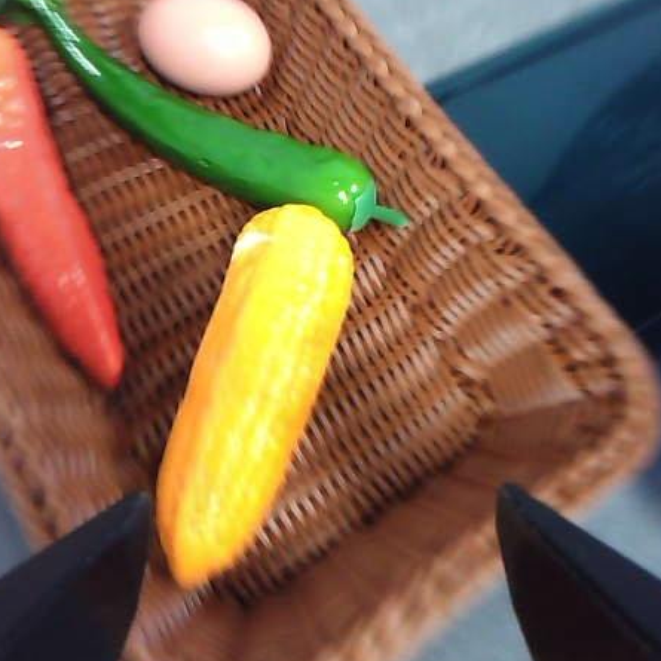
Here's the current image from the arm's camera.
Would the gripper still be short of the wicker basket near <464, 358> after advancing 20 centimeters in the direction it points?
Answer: Nope
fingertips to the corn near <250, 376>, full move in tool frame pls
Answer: 2.7 centimeters left, 2.0 centimeters down, 10.7 centimeters forward
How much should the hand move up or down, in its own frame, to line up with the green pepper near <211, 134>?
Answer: 5.4 centimeters up
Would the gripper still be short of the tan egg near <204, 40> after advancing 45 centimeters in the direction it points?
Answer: Nope
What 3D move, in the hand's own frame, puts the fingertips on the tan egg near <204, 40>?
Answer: 5.3 centimeters left, 9.1 centimeters up, 21.1 centimeters forward
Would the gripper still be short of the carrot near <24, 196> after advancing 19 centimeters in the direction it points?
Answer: Nope
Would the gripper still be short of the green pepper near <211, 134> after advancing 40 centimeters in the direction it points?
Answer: Nope
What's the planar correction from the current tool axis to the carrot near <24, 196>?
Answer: 11.3 centimeters left, 3.4 centimeters up
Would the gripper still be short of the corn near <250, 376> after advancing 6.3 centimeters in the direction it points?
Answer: Yep
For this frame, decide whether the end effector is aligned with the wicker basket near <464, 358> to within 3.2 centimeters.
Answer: Nope
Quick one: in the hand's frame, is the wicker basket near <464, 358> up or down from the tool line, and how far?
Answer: 3.3 centimeters down
